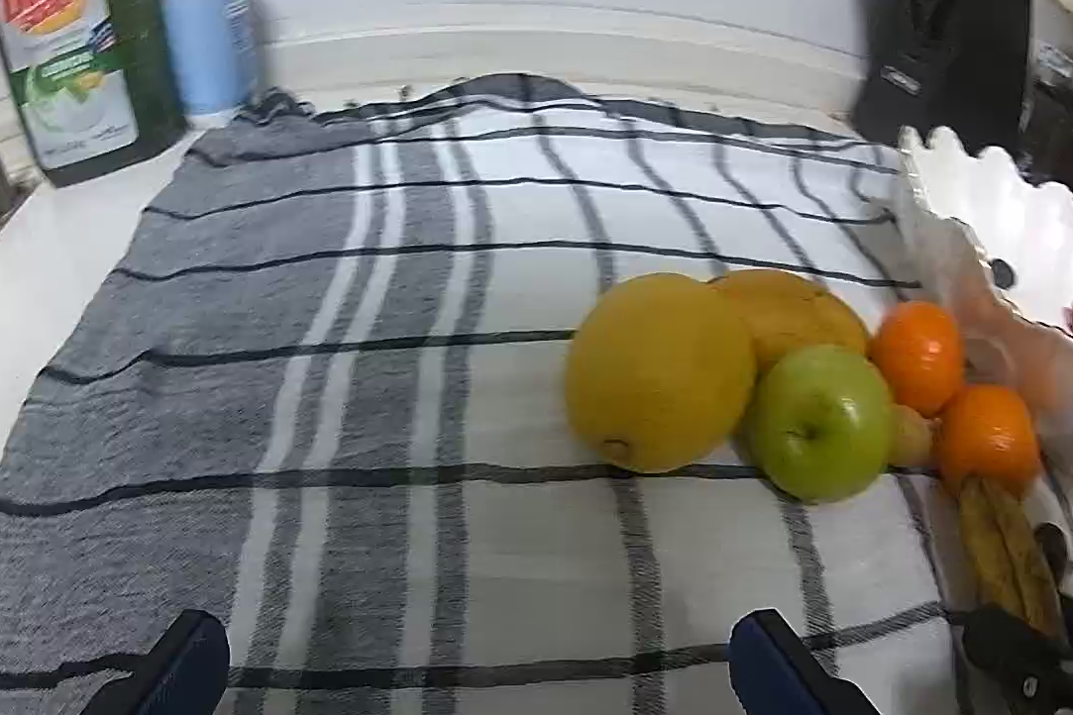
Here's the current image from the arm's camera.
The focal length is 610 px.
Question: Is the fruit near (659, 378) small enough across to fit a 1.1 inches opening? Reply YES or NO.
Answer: NO

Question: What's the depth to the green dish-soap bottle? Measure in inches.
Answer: Approx. 9.4 inches

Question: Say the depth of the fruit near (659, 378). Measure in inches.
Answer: Approx. 5.9 inches

